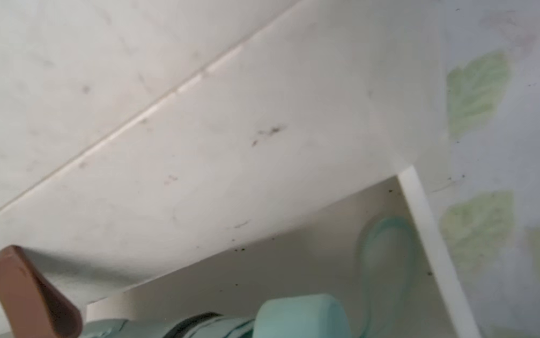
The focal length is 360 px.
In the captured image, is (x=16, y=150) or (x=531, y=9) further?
(x=531, y=9)

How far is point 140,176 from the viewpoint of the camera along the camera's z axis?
0.086 metres

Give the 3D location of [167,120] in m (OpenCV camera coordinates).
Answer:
(-0.021, -0.009, 0.072)

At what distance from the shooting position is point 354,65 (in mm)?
76

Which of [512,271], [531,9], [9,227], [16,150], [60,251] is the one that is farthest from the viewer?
[531,9]

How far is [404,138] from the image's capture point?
0.109 metres

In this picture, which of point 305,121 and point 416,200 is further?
point 416,200

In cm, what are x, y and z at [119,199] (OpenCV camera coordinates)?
(-4.1, 0.8, 9.2)

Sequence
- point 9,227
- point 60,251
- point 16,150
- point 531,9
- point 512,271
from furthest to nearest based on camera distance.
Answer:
point 531,9
point 512,271
point 60,251
point 9,227
point 16,150

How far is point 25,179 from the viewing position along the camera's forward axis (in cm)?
7.5

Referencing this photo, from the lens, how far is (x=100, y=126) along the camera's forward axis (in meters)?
0.068

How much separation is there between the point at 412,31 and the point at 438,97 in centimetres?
3.2

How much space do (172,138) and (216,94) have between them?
0.048ft

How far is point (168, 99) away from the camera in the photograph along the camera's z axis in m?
0.067

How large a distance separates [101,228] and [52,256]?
2.5 cm

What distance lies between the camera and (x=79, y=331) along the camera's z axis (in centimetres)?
10.5

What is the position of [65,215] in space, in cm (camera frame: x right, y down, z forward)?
(-5.7, 1.2, 9.2)

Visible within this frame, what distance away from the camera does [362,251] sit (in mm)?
192

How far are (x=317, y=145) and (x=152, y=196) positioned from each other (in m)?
0.046

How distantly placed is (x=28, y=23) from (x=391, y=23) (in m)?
0.060

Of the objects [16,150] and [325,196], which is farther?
[325,196]

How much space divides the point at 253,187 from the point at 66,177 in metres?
0.051

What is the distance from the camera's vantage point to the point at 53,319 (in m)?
0.101
